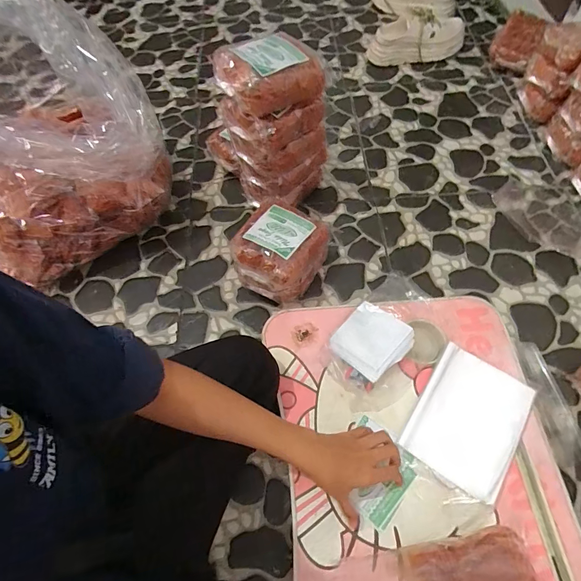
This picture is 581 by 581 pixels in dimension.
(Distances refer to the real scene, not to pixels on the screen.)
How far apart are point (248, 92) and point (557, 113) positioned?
2.214ft

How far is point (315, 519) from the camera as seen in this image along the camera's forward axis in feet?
1.553

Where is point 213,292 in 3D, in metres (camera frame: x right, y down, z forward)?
(-0.145, 0.003, 0.687)

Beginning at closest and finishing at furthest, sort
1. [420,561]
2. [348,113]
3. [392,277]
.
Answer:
1. [420,561]
2. [392,277]
3. [348,113]

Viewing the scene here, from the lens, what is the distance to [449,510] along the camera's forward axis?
1.519ft

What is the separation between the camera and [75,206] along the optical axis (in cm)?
60.5

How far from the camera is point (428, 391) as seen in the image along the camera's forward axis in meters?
0.540

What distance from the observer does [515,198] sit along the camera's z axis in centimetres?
74.0

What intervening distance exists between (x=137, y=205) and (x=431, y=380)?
56.6 centimetres

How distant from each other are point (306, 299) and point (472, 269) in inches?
12.57

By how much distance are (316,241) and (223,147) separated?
336 millimetres

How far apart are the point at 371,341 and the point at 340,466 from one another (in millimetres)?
199

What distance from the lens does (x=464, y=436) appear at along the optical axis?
19.87 inches

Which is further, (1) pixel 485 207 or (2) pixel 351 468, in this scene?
(1) pixel 485 207

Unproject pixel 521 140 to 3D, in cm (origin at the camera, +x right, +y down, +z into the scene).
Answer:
(52.1, -33.9, 82.0)

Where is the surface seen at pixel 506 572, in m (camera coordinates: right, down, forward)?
(0.236, 0.308, 0.396)

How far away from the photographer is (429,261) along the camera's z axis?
696 millimetres

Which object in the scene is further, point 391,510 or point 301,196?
point 301,196

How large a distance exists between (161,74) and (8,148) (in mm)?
544

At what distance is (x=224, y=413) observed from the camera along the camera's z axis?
15.15 inches

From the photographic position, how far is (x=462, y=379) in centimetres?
53.8

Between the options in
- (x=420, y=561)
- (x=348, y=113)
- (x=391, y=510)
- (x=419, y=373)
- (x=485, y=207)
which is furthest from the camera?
(x=348, y=113)

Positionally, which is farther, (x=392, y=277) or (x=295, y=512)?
(x=392, y=277)
